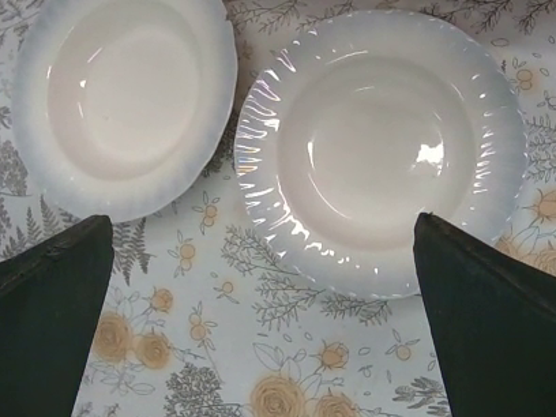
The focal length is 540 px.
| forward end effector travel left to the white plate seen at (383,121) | 17 cm. |
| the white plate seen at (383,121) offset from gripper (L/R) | Right by 8 cm. |
